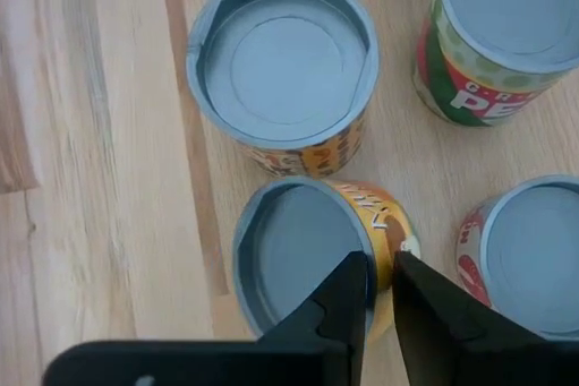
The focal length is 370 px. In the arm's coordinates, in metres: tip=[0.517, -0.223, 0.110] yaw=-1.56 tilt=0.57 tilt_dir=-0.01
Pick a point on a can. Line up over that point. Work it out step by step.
Can: pixel (283, 58)
Where the gripper would land: (378, 266)
Gap right in the picture ~ -0.032 m
Gap up in the picture ~ 0.073 m
Picture right, in the arm's axes = (cos(yaw), sin(yaw)) = (cos(-1.56), sin(-1.56)) = (0.011, -1.000)
Picture up, in the arm's axes = (-sin(yaw), cos(yaw)) = (1.000, 0.011)
Move = gap right * picture right + gap up * picture up = -0.032 * (0.011, -1.000) + 0.073 * (1.000, 0.011) = (0.073, 0.033) m
Target = tip + move = (0.517, -0.223) + (0.073, 0.033) = (0.590, -0.190) m
Length of the move = sqrt(0.073**2 + 0.033**2) = 0.080 m
Lined up before moving (within 0.02 m)? 0.080 >= 0.02, so no
